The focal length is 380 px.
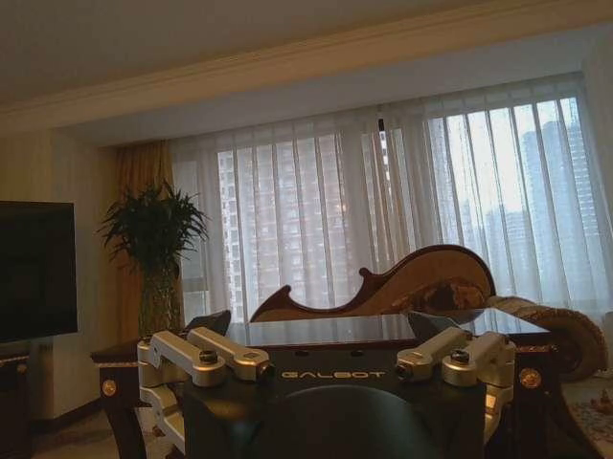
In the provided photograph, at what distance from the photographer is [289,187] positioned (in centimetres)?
334.9

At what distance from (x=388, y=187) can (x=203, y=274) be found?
6.023ft

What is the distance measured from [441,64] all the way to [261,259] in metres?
2.057

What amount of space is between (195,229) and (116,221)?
1.943 ft

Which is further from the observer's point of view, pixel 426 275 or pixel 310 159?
pixel 310 159

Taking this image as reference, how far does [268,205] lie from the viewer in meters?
3.373

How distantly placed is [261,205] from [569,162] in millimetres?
2536

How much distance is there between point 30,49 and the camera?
2.240 m

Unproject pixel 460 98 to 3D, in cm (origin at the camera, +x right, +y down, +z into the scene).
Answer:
(133.3, -113.9, 314.3)

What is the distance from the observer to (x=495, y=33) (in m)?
2.213

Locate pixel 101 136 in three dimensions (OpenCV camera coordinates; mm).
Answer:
(-1679, -806, 3103)

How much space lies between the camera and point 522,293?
112.84 inches

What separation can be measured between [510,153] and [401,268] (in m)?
1.444

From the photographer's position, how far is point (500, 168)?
3022 millimetres

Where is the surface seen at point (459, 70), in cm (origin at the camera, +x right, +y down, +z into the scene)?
(106.7, -110.6, 252.7)

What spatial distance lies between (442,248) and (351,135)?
4.452 ft

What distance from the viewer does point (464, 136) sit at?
310.8 cm

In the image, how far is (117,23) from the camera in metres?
2.080

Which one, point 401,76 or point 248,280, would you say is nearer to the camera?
point 401,76

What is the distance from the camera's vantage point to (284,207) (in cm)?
334.3
